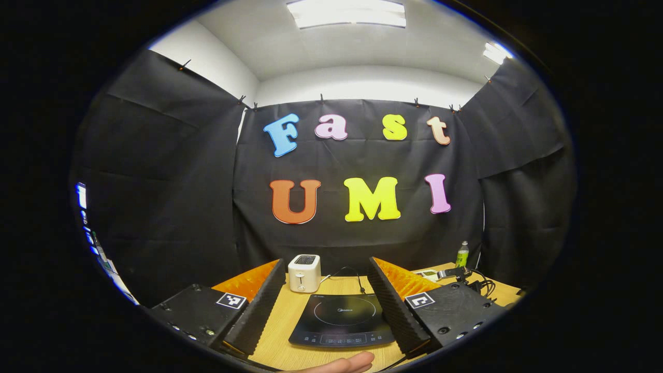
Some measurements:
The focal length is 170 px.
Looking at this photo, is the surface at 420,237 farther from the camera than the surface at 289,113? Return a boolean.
false

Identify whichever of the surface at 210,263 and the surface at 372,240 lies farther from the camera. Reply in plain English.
That would be the surface at 372,240.

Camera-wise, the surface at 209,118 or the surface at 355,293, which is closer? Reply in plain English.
The surface at 355,293 is nearer.

